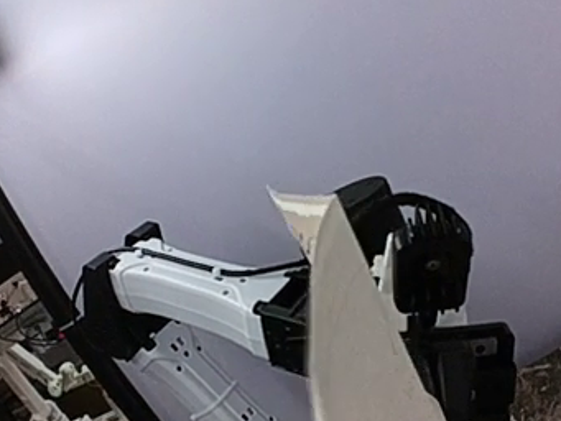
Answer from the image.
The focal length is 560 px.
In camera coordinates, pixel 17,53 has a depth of 716 mm.
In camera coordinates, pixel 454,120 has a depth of 688 mm.
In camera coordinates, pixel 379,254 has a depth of 341 mm.
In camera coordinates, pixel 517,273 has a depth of 727 mm.
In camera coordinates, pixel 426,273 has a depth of 254 mm.
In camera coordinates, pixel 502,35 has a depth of 656 mm.
